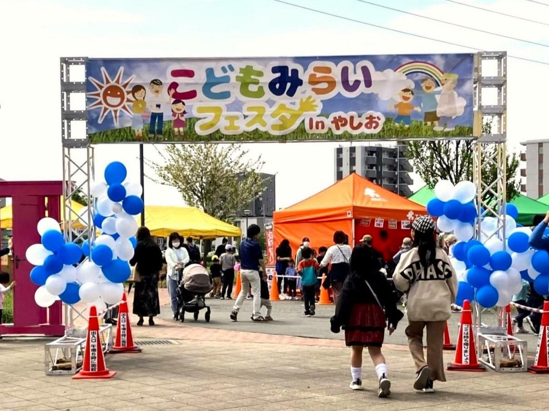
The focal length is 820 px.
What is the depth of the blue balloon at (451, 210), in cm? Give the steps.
Endpoints: (453, 199), (453, 219)
Real size: about 25.5 cm
Size in pixels = 219 - 199 = 20 px
Depth = focal length * real size / size in pixels = 820 * 25.5 / 20 = 1045.5 cm
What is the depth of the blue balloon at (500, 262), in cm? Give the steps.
Endpoints: (489, 261), (512, 261)
Real size: about 27.7 cm
Size in pixels = 512 - 489 = 23 px
Depth = focal length * real size / size in pixels = 820 * 27.7 / 23 = 987.6 cm
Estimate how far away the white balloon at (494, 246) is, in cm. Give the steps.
Endpoints: (486, 248), (502, 241)
Real size: about 22.0 cm
Size in pixels = sqrt((502 - 486)^2 + (248 - 241)^2) = 17 px
Depth = focal length * real size / size in pixels = 820 * 22.0 / 17 = 1061.2 cm
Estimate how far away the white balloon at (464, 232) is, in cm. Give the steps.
Endpoints: (463, 222), (463, 241)
Real size: about 25.1 cm
Size in pixels = 241 - 222 = 19 px
Depth = focal length * real size / size in pixels = 820 * 25.1 / 19 = 1083.3 cm
